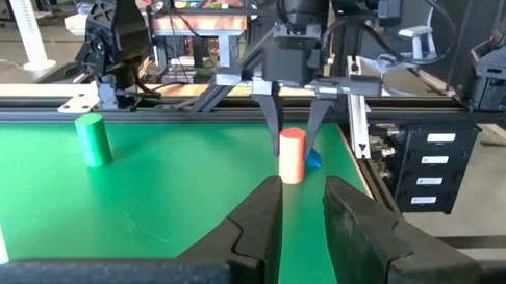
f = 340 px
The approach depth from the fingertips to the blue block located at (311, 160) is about 29.4 cm.
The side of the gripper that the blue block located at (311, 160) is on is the right.
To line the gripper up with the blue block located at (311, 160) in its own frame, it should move 3.5 cm to the right and 12.2 cm down.
